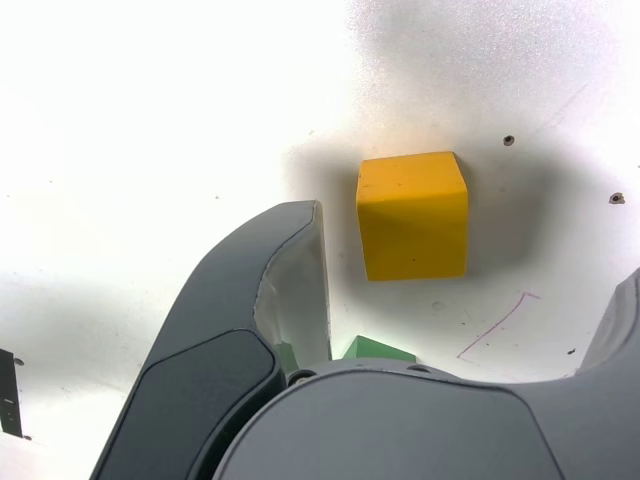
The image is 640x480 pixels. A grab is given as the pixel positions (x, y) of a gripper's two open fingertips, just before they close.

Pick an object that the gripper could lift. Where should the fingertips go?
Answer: [[340, 210], [483, 197]]

